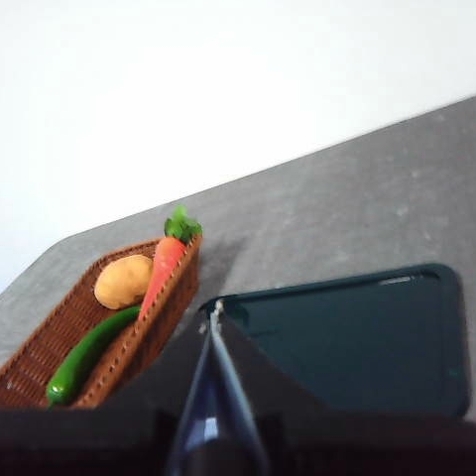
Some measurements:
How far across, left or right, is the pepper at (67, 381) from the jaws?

Left 15.4 centimeters.

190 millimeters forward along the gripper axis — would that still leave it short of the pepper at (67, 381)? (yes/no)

Yes.

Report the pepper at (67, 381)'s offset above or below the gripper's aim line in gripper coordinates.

Down 24.7 centimeters.

